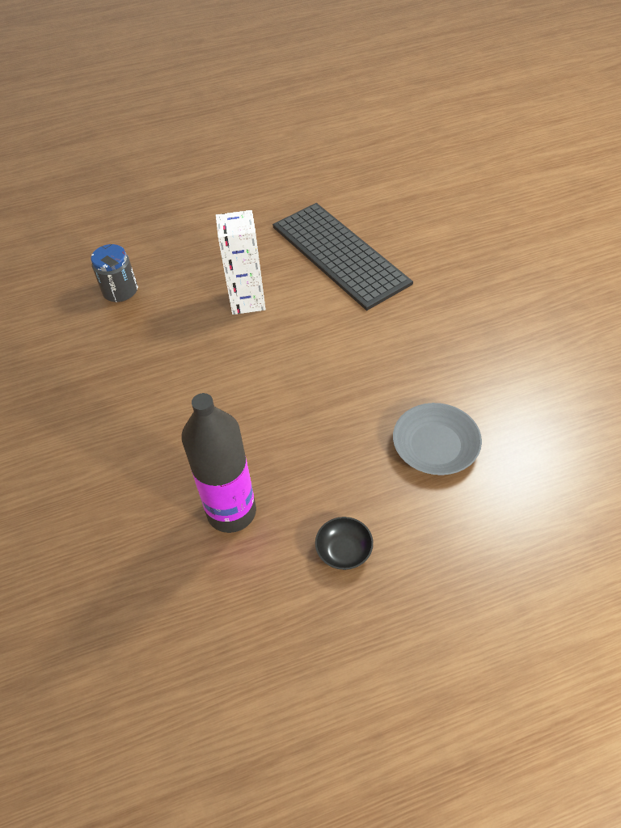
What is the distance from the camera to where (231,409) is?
1393 mm

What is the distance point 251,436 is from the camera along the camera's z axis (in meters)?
1.352

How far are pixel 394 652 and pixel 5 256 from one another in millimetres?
1278

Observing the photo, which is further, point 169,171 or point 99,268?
point 169,171

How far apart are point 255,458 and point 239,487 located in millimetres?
185

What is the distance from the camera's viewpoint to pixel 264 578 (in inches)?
46.39

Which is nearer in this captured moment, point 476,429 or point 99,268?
point 476,429

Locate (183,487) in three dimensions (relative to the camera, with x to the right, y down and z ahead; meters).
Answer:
(-0.228, 0.133, 1.290)

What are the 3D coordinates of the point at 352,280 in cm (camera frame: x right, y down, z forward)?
(9.3, -29.4, 157.7)

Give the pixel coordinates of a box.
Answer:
[241, 261]

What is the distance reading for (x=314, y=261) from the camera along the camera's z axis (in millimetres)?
1625

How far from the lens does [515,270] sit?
1.593m

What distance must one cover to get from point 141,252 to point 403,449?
818 mm

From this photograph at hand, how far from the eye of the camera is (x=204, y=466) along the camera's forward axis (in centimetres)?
106.7

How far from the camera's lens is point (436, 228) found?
1.691 metres

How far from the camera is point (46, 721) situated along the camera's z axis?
1058 mm

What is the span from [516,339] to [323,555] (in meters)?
0.625

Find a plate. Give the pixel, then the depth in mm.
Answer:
[437,438], 1325 mm
